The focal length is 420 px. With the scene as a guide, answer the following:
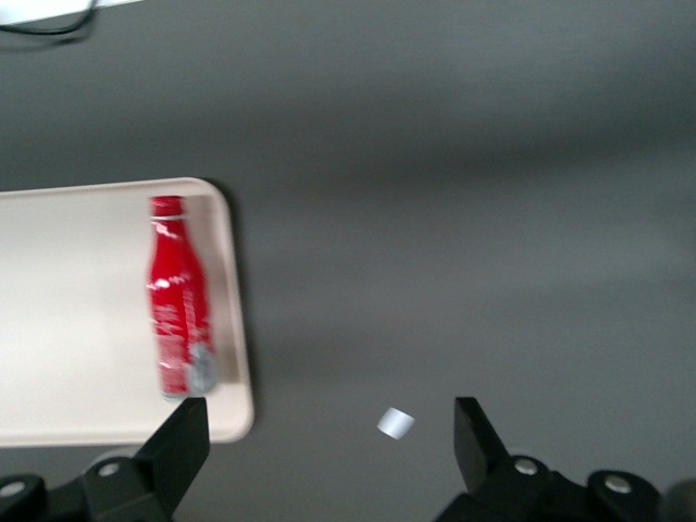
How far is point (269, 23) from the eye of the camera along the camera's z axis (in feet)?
1.214

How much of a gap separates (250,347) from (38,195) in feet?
0.833

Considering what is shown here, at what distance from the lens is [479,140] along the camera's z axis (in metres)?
0.374

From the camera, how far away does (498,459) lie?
3.98 inches

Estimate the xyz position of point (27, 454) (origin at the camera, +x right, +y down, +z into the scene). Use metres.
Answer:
(-0.351, 0.208, 0.449)

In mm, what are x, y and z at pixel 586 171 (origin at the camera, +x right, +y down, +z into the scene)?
(209, -81, 372)

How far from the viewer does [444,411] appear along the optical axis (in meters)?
0.414

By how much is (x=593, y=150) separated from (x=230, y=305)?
36.3cm

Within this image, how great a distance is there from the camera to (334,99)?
376 millimetres

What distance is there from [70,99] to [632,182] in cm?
52.1

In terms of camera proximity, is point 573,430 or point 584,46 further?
point 573,430

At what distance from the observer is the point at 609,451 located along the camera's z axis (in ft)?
1.351

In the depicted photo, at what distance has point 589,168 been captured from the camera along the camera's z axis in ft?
1.218

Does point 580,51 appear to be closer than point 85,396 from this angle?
Yes

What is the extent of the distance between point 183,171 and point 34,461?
35.9 cm

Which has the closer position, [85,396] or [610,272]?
[610,272]

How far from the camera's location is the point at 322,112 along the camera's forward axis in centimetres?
37.8
